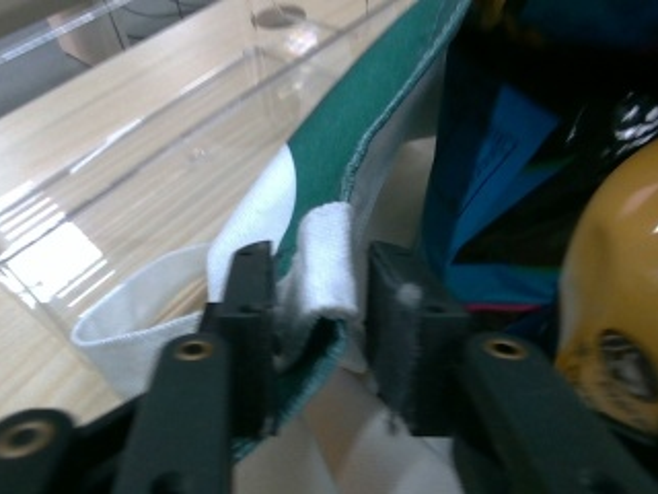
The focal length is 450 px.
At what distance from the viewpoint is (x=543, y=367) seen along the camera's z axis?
0.06 m

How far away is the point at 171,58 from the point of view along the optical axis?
373 mm

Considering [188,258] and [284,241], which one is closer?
[284,241]

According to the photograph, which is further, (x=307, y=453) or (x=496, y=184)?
(x=307, y=453)

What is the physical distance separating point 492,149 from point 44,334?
211 millimetres

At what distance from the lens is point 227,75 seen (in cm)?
35.1

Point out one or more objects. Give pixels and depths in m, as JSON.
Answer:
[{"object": "folded white strap", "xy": [327, 256], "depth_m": 0.090}]

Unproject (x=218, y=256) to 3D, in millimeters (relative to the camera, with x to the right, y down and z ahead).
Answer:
(-31, 3, 122)

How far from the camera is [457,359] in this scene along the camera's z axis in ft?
0.24

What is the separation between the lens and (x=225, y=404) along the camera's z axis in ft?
0.18

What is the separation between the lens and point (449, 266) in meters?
0.15

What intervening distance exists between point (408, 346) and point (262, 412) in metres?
0.03

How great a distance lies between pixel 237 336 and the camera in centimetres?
7.2

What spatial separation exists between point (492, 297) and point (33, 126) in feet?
1.12

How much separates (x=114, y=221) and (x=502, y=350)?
0.24m

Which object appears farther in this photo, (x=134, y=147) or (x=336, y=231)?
(x=134, y=147)

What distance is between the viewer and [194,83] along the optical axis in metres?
0.35

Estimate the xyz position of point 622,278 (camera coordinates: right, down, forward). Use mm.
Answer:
(44, 5, 72)
